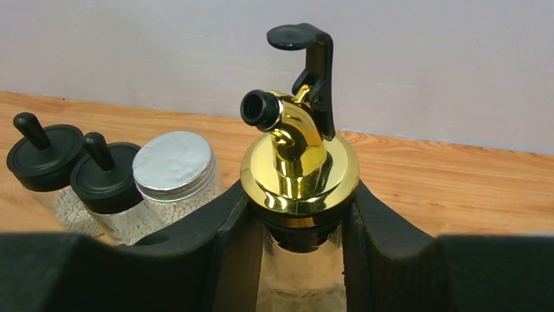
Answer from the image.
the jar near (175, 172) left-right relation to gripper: Left.
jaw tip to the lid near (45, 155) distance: 28 cm.
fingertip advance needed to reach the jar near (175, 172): 6 cm.
